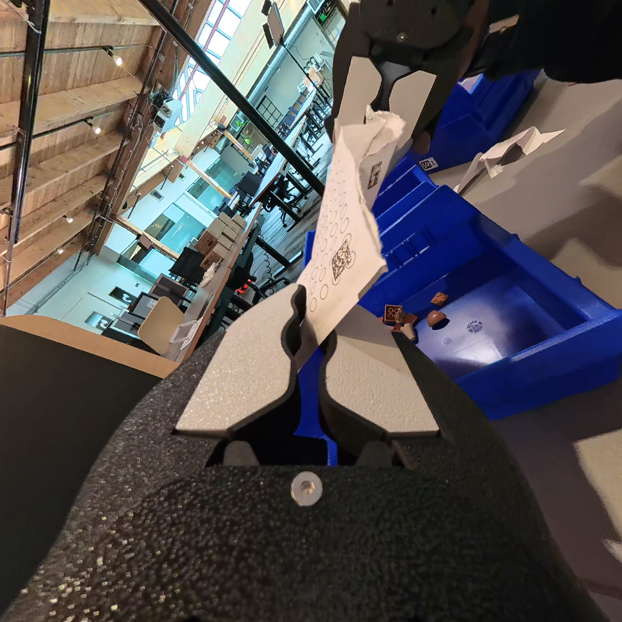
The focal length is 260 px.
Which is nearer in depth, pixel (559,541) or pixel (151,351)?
Pixel (559,541)
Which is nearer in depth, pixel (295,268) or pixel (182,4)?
Pixel (295,268)
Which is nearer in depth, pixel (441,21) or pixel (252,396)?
Pixel (252,396)
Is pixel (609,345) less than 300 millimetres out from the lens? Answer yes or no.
Yes
